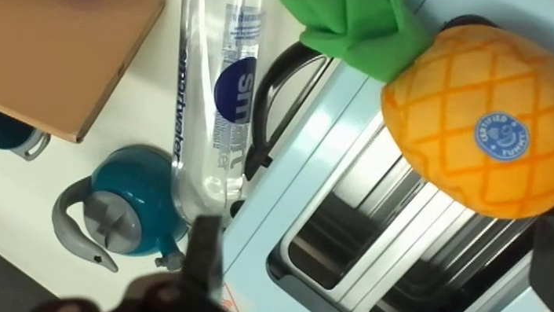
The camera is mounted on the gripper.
closer: the teal kettle at column 136, row 192 or the point at column 372, row 284: The point at column 372, row 284
the plush at column 490, row 122 z distance from camera: 26 cm
camera depth of the point at column 209, row 119: 53 cm
true distance the plush at column 490, row 122 to the point at column 337, row 272: 18 cm
excess range of the point at column 275, row 169 relative to the point at column 158, row 287: 25 cm
